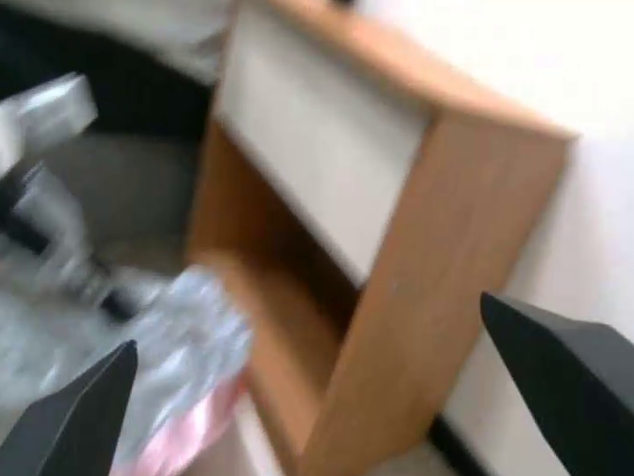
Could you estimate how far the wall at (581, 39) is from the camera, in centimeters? Around 59.9 cm.
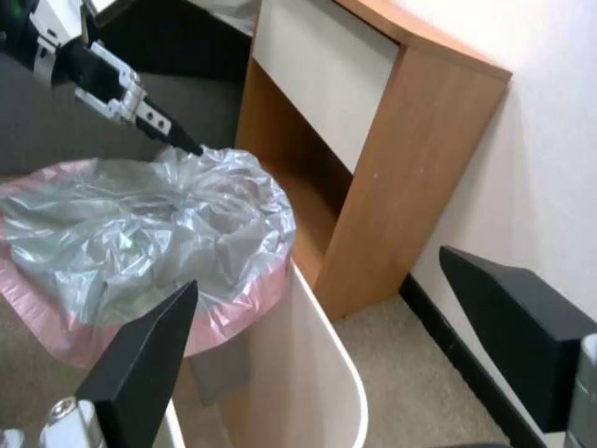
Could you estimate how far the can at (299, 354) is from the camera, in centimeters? Around 29.7 cm.
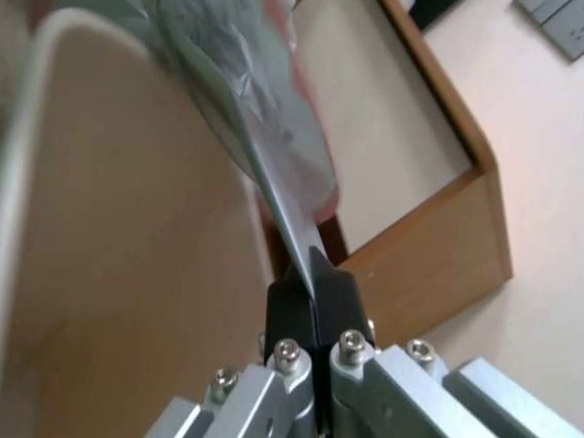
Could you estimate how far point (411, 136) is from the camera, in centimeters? Around 37.4 cm.
